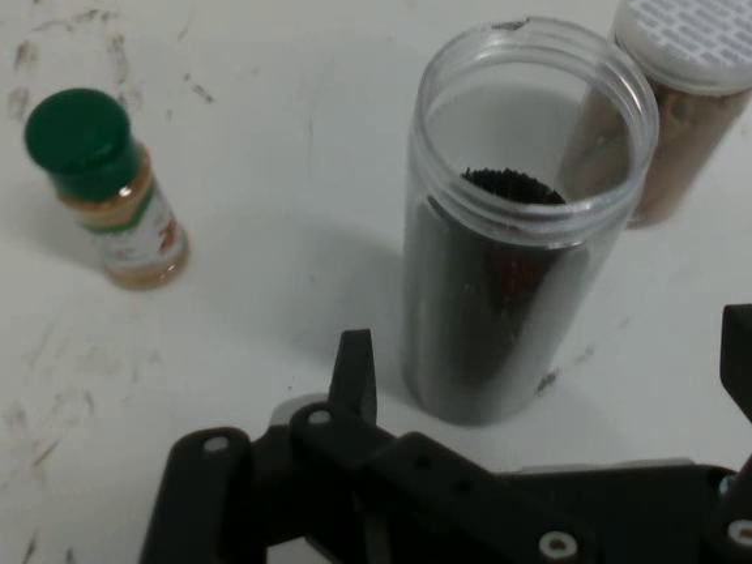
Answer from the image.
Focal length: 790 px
For grasp planning, which is the physically smaller object: the small green-capped spice bottle or the jar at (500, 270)?
=> the small green-capped spice bottle
Find the small green-capped spice bottle in the image. Is the jar to the right or left of it?
=> right
To put the small green-capped spice bottle at the jar, which way in the frame must it move? Answer with up or down.
=> down
